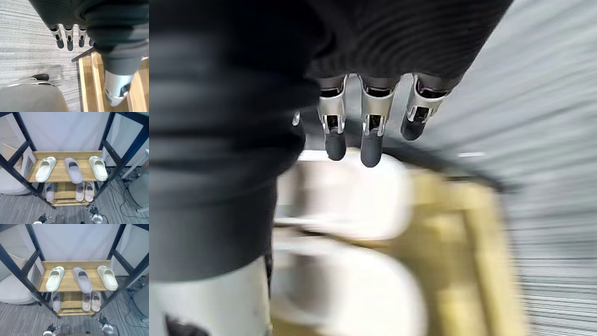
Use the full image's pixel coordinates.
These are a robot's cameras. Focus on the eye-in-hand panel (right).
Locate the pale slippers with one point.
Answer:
[344, 199]

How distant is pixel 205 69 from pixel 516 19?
0.773 m

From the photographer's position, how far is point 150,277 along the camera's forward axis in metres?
0.040

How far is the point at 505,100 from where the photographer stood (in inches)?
24.49

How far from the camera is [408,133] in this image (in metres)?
0.171

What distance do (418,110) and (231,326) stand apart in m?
0.111

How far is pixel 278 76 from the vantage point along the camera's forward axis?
3.9cm

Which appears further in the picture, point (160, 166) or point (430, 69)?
point (430, 69)

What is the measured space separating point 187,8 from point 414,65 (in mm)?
49

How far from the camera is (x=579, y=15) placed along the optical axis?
0.550m

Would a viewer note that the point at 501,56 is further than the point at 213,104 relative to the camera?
Yes

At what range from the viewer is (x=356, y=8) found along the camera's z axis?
4.4cm

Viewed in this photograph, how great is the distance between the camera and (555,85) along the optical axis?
1.845 feet

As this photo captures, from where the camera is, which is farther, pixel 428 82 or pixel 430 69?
pixel 428 82

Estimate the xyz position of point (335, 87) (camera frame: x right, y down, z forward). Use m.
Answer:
(-0.016, -0.034, 0.108)

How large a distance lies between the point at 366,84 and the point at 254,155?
7.3 centimetres

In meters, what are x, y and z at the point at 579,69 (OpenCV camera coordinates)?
(0.409, -0.196, 0.539)

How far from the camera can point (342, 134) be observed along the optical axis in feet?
0.491
